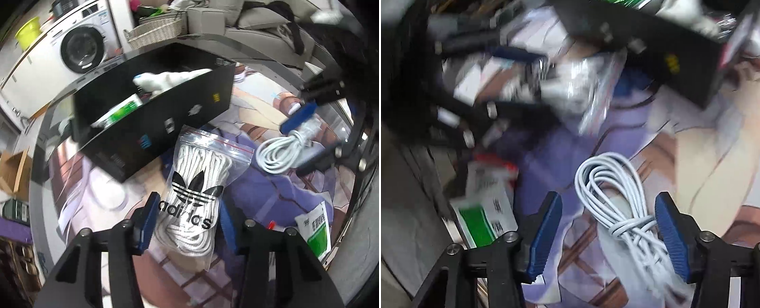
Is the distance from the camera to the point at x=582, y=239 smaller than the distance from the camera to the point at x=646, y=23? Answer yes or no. No.
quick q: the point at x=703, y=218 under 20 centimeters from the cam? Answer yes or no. Yes.
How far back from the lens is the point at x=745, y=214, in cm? 9.4 centimeters.
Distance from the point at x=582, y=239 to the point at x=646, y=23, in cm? 14.5 centimeters.
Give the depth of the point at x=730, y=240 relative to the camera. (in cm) 9.4 centimeters.
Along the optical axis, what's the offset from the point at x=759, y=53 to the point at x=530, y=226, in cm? -2.2 centimeters.
